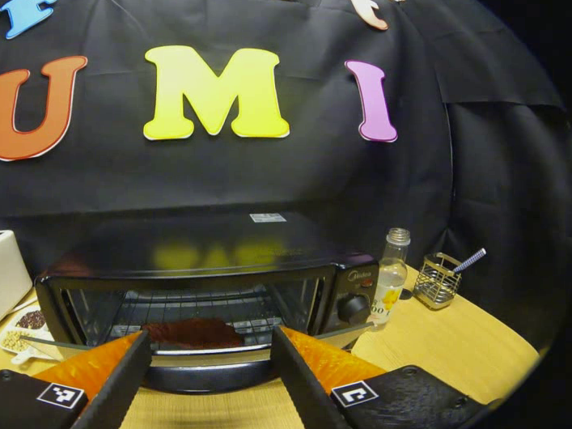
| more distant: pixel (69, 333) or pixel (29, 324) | Pixel (29, 324). |
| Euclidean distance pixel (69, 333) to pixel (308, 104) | 64.8 cm. |
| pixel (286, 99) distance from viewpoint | 54.9 cm. |
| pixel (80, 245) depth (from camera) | 21.1 cm. |
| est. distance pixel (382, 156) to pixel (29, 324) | 88.4 cm. |
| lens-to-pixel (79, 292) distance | 17.4 cm. |
